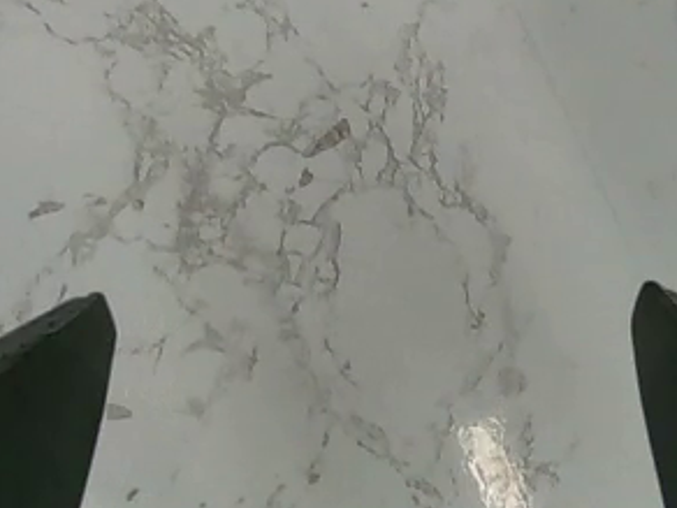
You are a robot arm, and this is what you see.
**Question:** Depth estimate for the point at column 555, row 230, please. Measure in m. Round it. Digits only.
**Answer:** 0.41

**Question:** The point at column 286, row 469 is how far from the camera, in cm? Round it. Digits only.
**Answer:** 38

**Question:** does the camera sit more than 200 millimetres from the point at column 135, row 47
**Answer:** Yes

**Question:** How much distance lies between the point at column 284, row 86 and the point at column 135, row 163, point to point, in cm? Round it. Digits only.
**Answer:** 8

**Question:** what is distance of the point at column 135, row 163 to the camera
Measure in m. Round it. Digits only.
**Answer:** 0.40

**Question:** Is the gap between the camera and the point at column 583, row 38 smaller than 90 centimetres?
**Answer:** Yes

